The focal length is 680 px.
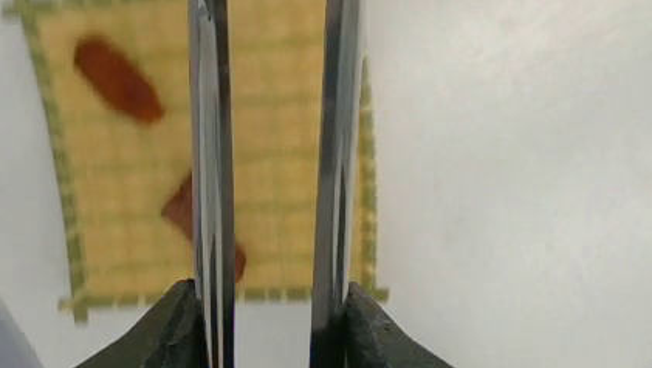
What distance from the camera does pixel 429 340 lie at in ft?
1.490

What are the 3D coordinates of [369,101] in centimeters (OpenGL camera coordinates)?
(2.6, 5.0, -41.5)

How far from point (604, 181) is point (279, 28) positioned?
0.716ft

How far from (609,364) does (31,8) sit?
43.2 cm

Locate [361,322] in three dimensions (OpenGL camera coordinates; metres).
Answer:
(0.006, -0.023, -0.112)

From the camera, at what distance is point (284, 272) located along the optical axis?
1.445ft

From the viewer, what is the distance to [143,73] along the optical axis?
42.1cm

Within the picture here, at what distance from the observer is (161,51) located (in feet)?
1.368

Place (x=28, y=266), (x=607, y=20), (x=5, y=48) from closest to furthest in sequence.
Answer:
(x=607, y=20)
(x=5, y=48)
(x=28, y=266)

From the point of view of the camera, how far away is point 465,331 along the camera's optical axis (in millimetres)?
451

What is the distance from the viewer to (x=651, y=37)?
0.400 metres

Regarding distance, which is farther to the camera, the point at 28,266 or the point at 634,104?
the point at 28,266

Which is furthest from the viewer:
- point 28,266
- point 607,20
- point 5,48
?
point 28,266

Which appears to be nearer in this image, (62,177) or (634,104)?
(634,104)

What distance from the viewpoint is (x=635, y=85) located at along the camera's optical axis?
40.7 cm

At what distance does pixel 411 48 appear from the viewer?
0.412 meters

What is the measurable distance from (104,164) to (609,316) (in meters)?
0.343

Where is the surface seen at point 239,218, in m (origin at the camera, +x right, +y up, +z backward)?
(-0.058, -0.023, -0.440)

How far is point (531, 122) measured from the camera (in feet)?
1.367

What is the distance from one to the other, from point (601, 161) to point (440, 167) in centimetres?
9.6

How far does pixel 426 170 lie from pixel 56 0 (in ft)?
0.825

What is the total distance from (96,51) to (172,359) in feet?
1.172
